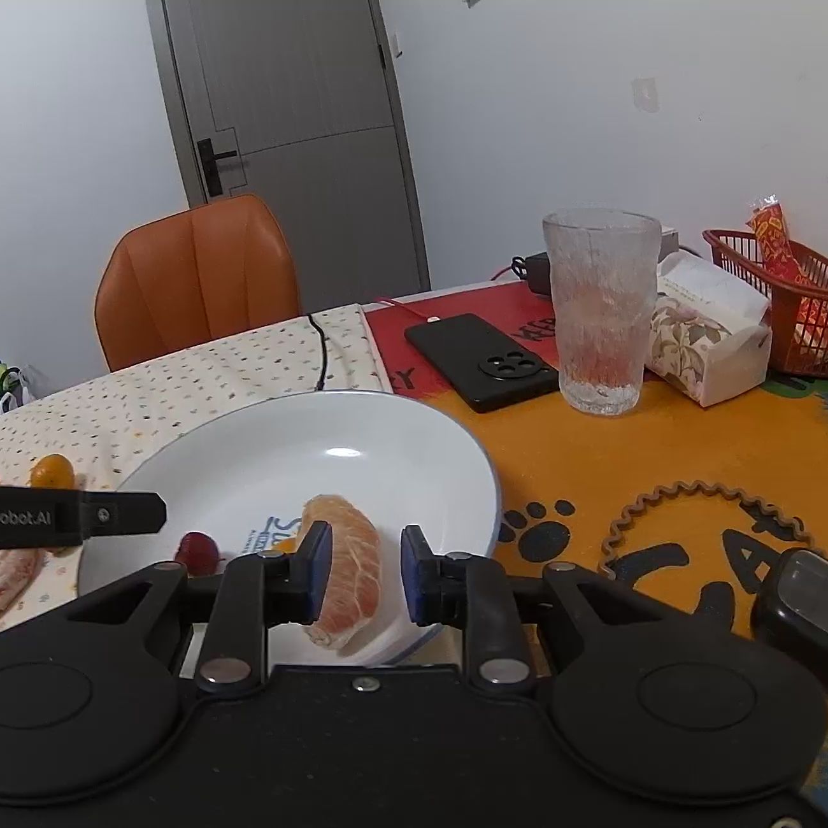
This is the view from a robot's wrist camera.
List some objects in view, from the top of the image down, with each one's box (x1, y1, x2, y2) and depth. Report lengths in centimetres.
orange leather chair: [95, 194, 300, 371], 97.3 cm
clear textured glass: [543, 208, 662, 416], 24.0 cm
floral tissue pack: [646, 250, 771, 408], 25.5 cm
black smartphone: [404, 314, 559, 413], 34.9 cm
white enamel plate: [78, 391, 500, 666], 28.5 cm
small orange fruit: [29, 453, 76, 489], 30.9 cm
brown coiled strap: [599, 480, 825, 578], 21.7 cm
red grape: [175, 532, 220, 576], 21.6 cm

